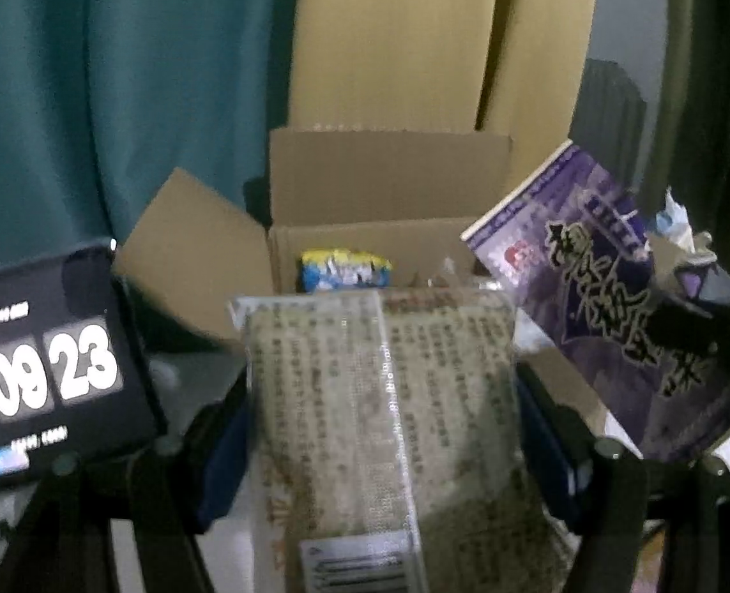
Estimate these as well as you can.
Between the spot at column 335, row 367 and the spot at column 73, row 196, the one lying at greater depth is the spot at column 73, row 196.
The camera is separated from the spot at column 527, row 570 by 8.2 cm.
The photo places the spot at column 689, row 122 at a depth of 77.5 cm.
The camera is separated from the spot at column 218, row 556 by 22.5 cm.
